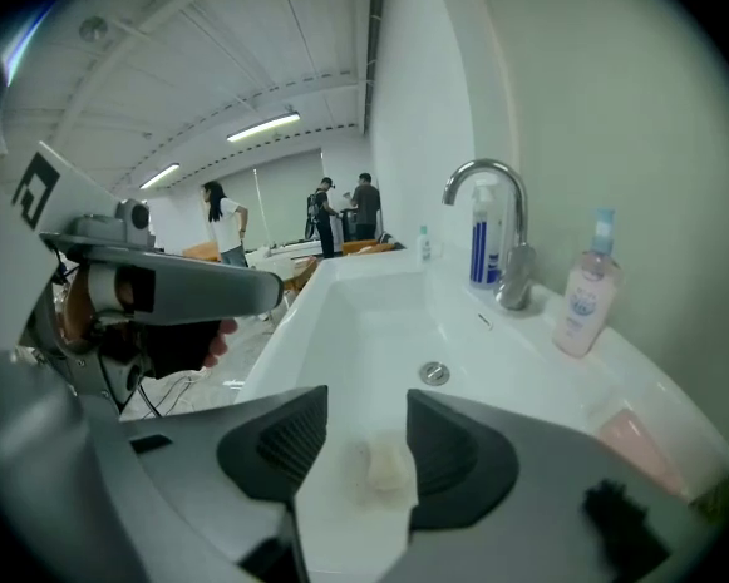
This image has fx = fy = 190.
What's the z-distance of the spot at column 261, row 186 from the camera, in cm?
387.3
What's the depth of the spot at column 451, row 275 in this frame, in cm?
49.5
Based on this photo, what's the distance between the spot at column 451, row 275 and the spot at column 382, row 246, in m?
1.281
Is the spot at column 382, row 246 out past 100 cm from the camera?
yes
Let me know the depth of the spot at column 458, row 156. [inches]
19.8
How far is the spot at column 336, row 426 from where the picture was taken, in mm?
261
